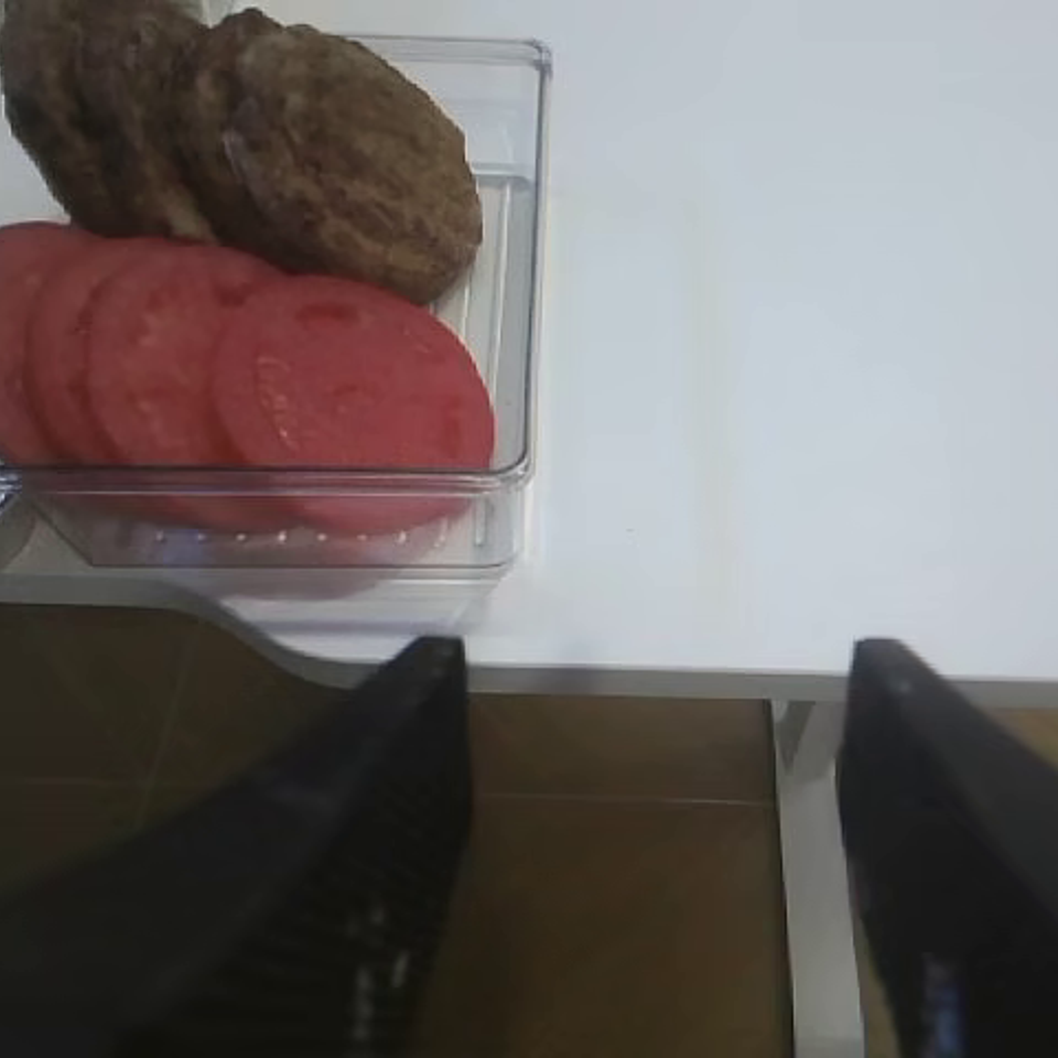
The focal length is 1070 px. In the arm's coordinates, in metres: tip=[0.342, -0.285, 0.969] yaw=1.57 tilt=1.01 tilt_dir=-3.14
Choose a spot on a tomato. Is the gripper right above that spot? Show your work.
Tomato: pixel (219, 362)
Where the gripper would land: (659, 997)
Offset right in the image ~ -0.112 m
Offset up in the image ~ 0.138 m
Image right, in the arm's axes = (cos(yaw), sin(yaw)) = (cos(1.57), sin(1.57)) = (0.001, 1.000)
Image up, in the arm's axes = (-sin(yaw), cos(yaw)) = (-1.000, 0.001)
Move = offset right * image right + offset up * image up = -0.112 * (0.001, 1.000) + 0.138 * (-1.000, 0.001) = (-0.138, -0.112) m
Goal = tip + move = (0.342, -0.285) + (-0.138, -0.112) = (0.204, -0.397) m
Distance to move = sqrt((-0.138)**2 + (-0.112)**2) = 0.178 m
Lined up (within 0.02 m)? 0.178 >= 0.02, so no
